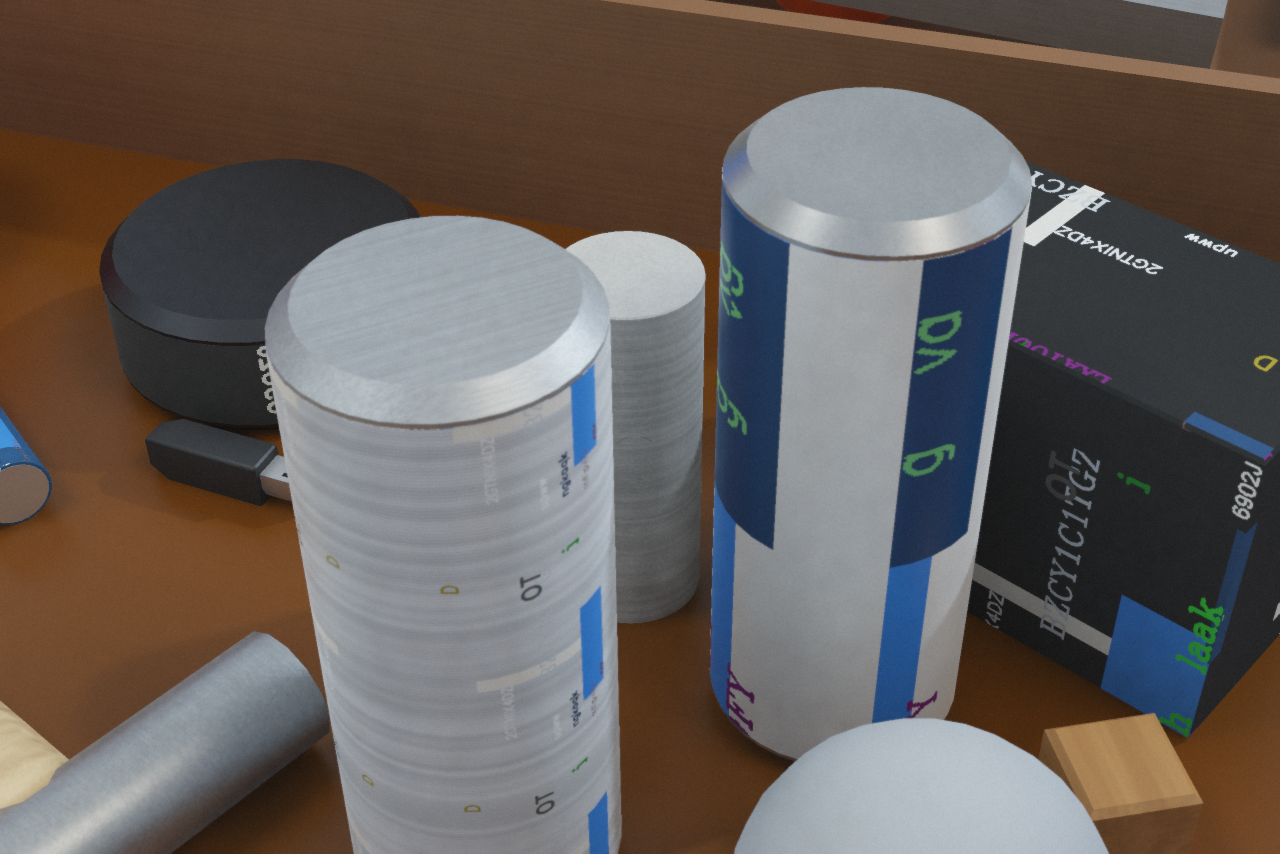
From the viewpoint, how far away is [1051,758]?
0.348 metres

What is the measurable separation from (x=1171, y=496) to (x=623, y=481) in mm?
111

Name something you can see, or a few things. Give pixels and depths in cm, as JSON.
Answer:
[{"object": "can", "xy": [226, 277], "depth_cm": 45.1}, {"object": "plug", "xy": [218, 461], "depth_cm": 43.1}]

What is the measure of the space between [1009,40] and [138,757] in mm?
408

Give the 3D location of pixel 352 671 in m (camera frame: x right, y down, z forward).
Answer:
(-0.048, 0.041, 0.295)

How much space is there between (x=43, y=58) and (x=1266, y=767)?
0.413 meters

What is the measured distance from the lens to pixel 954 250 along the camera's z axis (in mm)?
288

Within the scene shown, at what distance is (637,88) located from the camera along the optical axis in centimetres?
49.6

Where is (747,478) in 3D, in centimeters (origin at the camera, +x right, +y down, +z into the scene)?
(2.0, 1.0, 33.0)

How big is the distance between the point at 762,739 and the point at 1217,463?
0.351 ft

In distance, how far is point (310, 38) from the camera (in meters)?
0.520

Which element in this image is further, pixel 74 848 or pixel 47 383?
pixel 47 383

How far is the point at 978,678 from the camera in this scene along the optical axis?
0.390 meters

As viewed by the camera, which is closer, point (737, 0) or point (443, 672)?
point (443, 672)

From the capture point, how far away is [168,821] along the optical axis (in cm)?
34.1

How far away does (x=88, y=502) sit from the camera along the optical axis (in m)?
0.438

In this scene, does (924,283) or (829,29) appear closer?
(924,283)

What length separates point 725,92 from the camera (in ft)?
1.600
